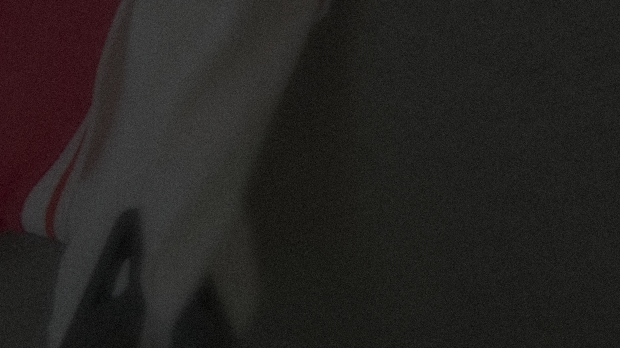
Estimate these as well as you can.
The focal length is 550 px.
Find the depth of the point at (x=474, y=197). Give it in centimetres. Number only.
15

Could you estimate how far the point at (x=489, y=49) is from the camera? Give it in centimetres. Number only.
15

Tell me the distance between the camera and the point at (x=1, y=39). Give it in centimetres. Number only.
20

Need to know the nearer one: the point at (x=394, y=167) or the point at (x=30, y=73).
point at (x=394, y=167)

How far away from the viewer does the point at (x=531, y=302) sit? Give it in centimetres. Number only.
15

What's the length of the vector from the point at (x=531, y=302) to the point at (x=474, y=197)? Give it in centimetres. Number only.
3

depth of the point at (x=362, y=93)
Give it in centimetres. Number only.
16

